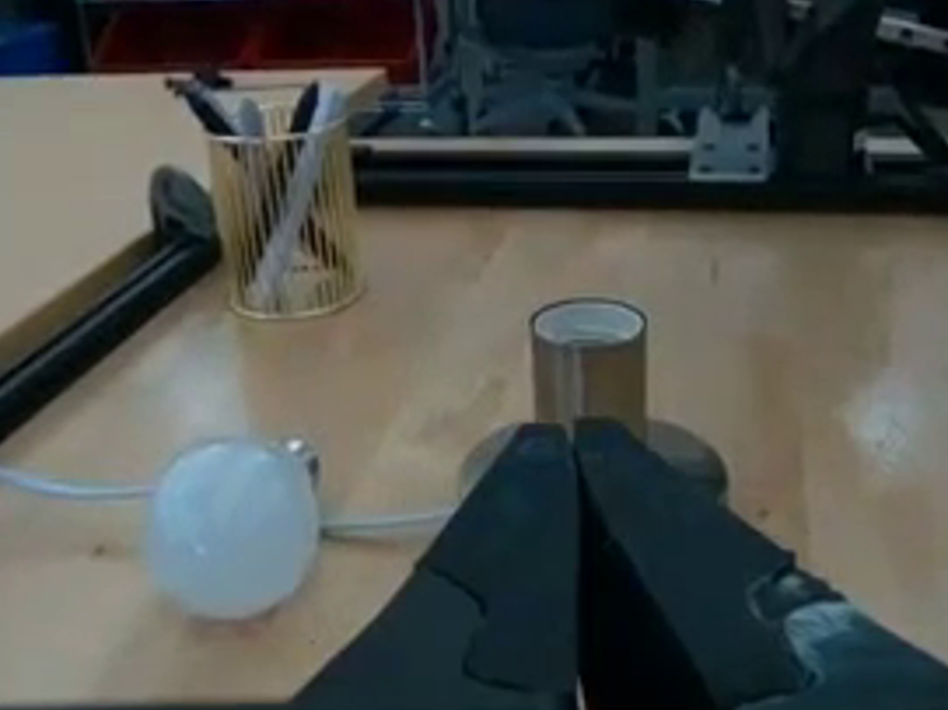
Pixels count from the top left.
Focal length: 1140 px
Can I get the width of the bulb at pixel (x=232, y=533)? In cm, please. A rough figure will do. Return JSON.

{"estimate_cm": 6}

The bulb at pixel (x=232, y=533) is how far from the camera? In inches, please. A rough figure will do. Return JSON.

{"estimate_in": 14}

